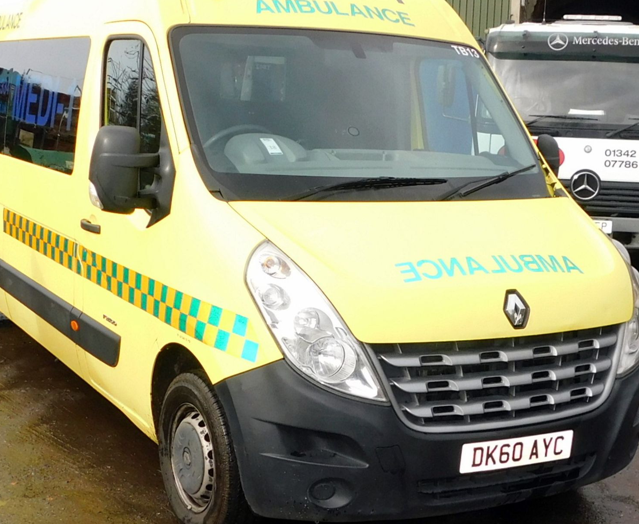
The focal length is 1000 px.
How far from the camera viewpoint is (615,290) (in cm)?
382

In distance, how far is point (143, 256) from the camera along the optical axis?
13.4 ft

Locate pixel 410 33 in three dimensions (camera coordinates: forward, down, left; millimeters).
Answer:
(4773, -1091, -435)

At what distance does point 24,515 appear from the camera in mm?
4147

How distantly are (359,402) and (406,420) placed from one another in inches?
7.0

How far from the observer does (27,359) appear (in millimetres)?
6539

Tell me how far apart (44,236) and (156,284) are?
4.85 feet

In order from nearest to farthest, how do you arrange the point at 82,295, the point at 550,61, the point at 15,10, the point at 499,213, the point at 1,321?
the point at 499,213 → the point at 82,295 → the point at 15,10 → the point at 1,321 → the point at 550,61

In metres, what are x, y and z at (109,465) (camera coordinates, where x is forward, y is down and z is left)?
(4.74, 0.97, 1.00)

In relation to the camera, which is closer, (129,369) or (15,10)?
(129,369)

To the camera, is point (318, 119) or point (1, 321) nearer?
point (318, 119)

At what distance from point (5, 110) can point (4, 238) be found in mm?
786

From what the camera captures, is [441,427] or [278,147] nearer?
[441,427]

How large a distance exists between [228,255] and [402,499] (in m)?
1.05

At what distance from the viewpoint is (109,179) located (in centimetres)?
385

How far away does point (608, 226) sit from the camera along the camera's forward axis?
9.65 m

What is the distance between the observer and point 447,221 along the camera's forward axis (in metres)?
3.86

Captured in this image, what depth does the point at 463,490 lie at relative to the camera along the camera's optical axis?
3.54 m

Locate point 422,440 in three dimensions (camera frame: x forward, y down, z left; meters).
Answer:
(3.40, 0.60, -0.35)

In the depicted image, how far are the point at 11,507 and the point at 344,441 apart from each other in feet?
5.54

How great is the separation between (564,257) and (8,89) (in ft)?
12.3

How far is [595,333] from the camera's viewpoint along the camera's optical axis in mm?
3734

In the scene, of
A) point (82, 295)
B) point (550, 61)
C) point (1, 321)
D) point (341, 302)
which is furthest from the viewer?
point (550, 61)
